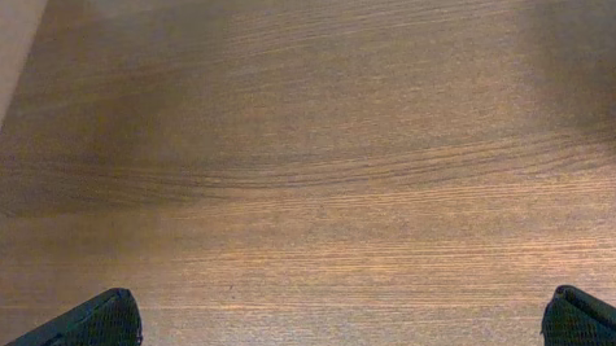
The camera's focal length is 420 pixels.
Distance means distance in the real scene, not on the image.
Euclidean point x=380, y=97–point x=580, y=12 = 20 centimeters
estimated depth of point x=151, y=87 = 51 centimeters
point x=350, y=30 z-depth = 44 centimeters
dist point x=350, y=30 to point x=573, y=13 = 21 centimeters
range to point x=573, y=13 = 36 centimeters
distance camera to point x=339, y=58 = 43 centimeters
point x=580, y=12 depth from viewpoint = 36 centimeters
